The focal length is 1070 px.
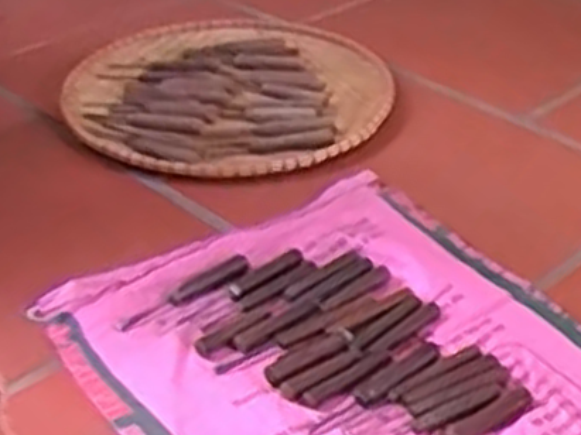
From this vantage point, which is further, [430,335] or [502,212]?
[502,212]

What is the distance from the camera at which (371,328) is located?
1.173 metres

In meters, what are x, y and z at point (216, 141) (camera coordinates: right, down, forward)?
(-0.101, -0.105, 1.485)

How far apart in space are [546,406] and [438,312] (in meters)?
0.173

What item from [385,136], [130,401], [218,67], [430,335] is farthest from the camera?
[218,67]

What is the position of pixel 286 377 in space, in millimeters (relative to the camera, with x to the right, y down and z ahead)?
(-4, 165, 1112)

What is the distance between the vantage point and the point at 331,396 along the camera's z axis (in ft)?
3.590

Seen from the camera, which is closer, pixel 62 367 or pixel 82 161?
pixel 62 367

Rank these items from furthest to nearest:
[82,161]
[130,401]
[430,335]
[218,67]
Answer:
[218,67] > [82,161] > [430,335] > [130,401]

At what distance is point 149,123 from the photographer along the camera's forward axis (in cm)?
150.9

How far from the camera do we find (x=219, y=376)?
3.698 feet

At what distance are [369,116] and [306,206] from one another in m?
0.305

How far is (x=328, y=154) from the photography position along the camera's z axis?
4.822 feet

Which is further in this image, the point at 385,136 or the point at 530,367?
the point at 385,136

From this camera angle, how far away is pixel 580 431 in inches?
41.44

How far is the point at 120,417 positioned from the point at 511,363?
1.334 feet

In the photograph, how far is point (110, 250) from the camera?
4.112ft

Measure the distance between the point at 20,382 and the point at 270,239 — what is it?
1.135ft

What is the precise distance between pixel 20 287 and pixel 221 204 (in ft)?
0.896

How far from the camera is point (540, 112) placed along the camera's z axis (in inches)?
65.57

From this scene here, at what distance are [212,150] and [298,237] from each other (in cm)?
23.1

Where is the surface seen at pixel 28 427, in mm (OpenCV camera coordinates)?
(-253, 203, 1061)

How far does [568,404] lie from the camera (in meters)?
1.084
